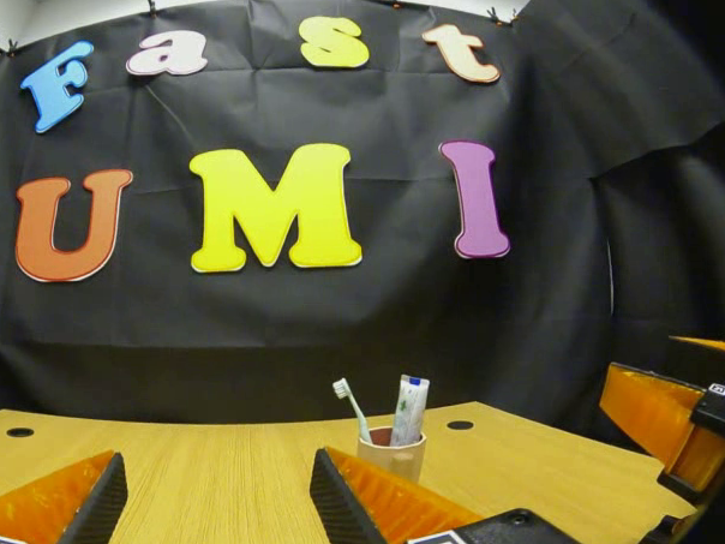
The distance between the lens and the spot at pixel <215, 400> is 50.2 cm.
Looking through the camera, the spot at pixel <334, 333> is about 55.7 cm away.
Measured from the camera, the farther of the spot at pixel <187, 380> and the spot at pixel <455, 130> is the spot at pixel <455, 130>.
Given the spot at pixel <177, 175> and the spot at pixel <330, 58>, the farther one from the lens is the spot at pixel <330, 58>.
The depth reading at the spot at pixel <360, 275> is 57.4 cm.
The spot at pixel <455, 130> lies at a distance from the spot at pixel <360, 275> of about 35.9 cm.
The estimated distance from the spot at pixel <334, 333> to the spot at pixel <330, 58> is 56.1 cm.
